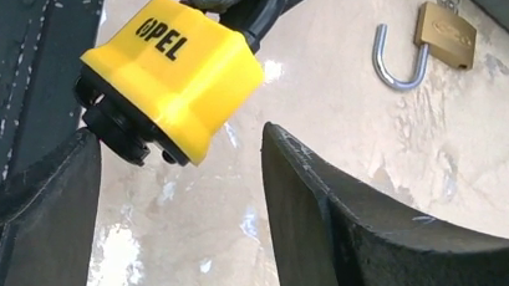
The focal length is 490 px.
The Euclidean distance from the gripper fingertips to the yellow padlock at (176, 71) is 0.026 m.
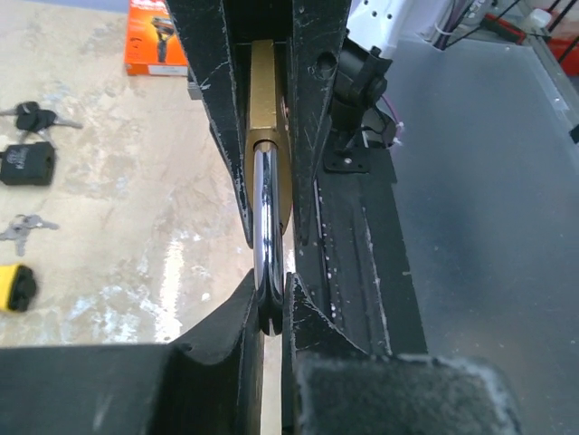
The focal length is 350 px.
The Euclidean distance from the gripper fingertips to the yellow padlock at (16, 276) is 0.345 m.
